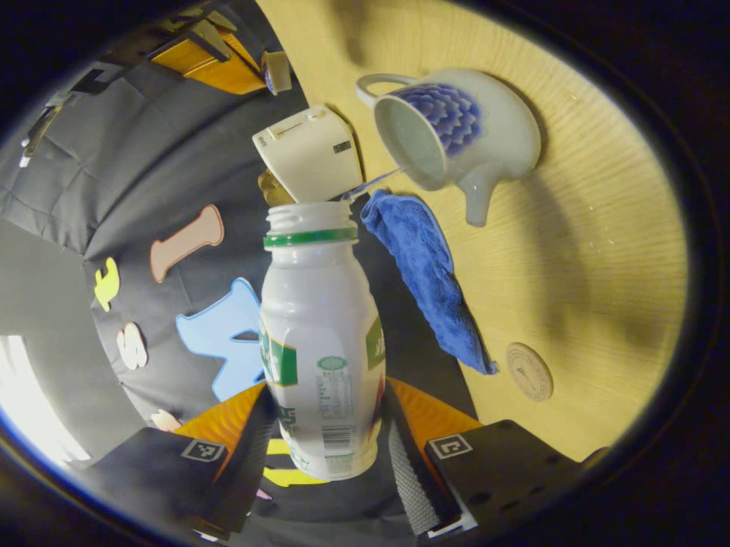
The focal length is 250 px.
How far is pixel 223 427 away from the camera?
6.8 centimetres

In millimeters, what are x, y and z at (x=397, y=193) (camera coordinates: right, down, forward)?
(61, -159, 407)

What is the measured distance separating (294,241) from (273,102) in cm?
62.1

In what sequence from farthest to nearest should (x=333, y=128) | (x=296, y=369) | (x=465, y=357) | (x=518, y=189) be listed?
1. (x=465, y=357)
2. (x=333, y=128)
3. (x=518, y=189)
4. (x=296, y=369)

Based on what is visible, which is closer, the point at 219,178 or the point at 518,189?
the point at 518,189

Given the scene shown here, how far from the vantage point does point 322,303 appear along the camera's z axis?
0.087 metres

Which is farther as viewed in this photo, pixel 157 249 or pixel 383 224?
pixel 157 249

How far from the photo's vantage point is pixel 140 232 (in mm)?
628

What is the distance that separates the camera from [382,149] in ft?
1.056

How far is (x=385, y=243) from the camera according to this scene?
1.542ft

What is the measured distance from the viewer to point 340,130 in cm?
34.6

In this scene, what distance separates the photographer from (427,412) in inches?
3.59

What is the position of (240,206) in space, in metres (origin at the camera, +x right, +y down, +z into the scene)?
(-0.339, -0.218, 0.590)

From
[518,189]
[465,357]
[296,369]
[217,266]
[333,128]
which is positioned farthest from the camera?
[217,266]

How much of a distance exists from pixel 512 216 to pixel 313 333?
18.0 cm

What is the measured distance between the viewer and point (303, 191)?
452mm

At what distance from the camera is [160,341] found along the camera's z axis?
595 millimetres

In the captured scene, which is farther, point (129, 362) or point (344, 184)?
point (129, 362)

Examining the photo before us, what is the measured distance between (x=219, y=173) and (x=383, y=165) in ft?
1.768

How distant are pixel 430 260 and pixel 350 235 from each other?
28.6cm

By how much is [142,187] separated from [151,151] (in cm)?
18.5

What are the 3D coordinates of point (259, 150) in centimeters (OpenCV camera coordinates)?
(-17.8, -25.6, 35.4)

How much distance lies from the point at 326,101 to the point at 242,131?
0.302 metres
